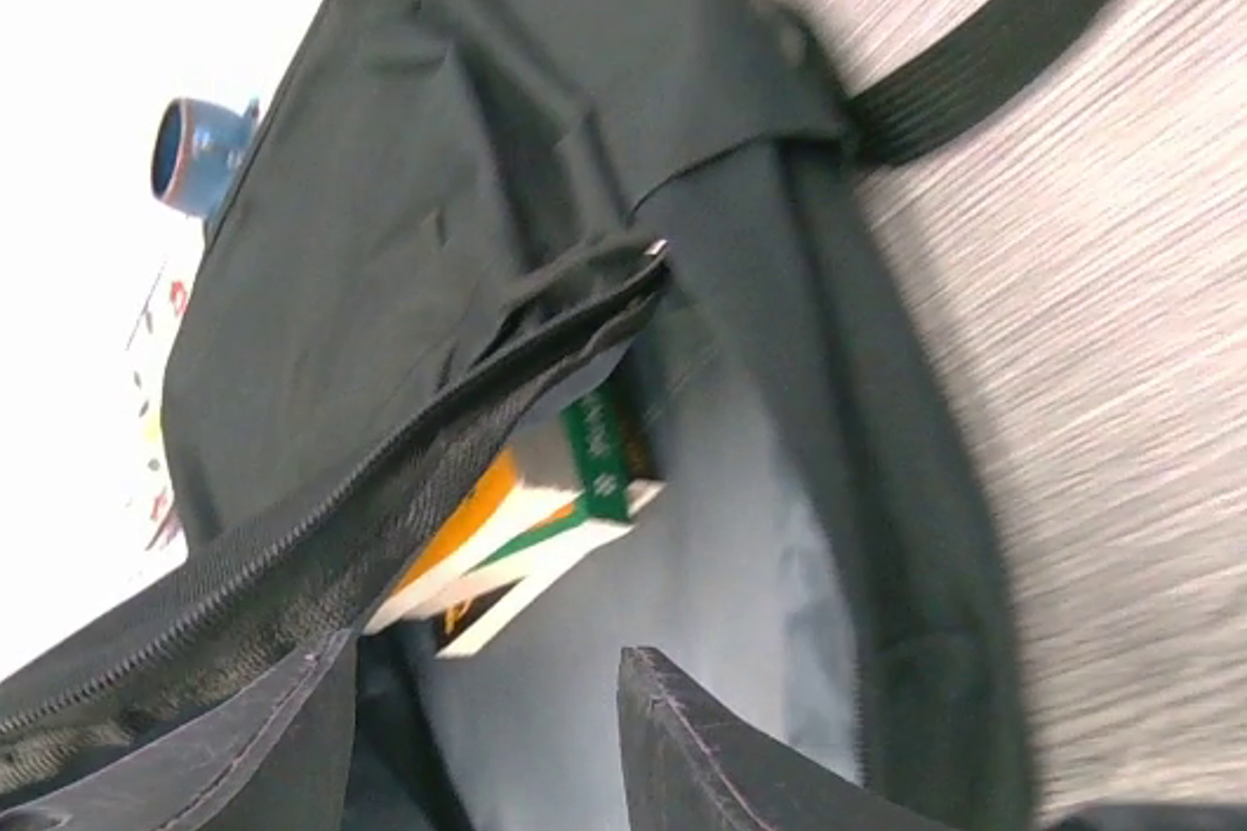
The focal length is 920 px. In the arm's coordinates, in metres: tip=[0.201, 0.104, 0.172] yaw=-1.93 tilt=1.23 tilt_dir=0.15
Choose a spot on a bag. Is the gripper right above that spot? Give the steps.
Bag: pixel (509, 201)
Going straight down, the gripper lands at: (867, 659)
Gap right in the image ≈ -0.116 m
Gap up in the image ≈ 0.151 m
Image right, in the arm's axes = (cos(yaw), sin(yaw)) = (cos(-1.93), sin(-1.93)) = (-0.352, -0.936)
Image up, in the arm's axes = (-sin(yaw), cos(yaw)) = (0.936, -0.352)
Move = gap right × image right + gap up × image up = -0.116 × (-0.352, -0.936) + 0.151 × (0.936, -0.352) = (0.182, 0.055) m
Goal = tip + move = (0.201, 0.104) + (0.182, 0.055) = (0.383, 0.159) m
Distance to move = √(0.182² + 0.055²) = 0.190 m
Lined up (within 0.02 m)? 0.190 ≥ 0.02, so no
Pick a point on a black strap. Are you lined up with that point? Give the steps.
Black strap: pixel (991, 60)
Going straight down, the gripper lands at: (867, 659)
Gap right in the image ≈ 0.017 m
Gap up in the image ≈ 0.155 m
Image right, in the arm's axes = (cos(yaw), sin(yaw)) = (cos(-1.93), sin(-1.93)) = (-0.352, -0.936)
Image up, in the arm's axes = (-sin(yaw), cos(yaw)) = (0.936, -0.352)
Move = gap right × image right + gap up × image up = 0.017 × (-0.352, -0.936) + 0.155 × (0.936, -0.352) = (0.139, -0.070) m
Goal = tip + move = (0.201, 0.104) + (0.139, -0.070) = (0.340, 0.034) m
Distance to move = √(0.139² + (-0.070)²) = 0.156 m
Lined up (within 0.02 m)? 0.156 ≥ 0.02, so no
